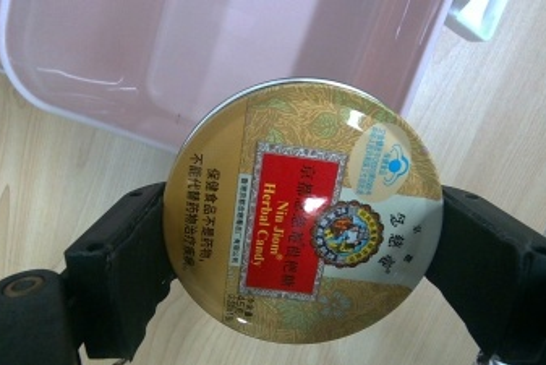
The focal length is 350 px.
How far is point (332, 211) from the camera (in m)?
0.09
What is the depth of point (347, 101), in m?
0.08
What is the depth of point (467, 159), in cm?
25.7
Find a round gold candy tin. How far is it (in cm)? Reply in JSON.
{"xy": [302, 206], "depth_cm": 8.4}
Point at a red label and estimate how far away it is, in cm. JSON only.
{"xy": [297, 182], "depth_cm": 8.2}
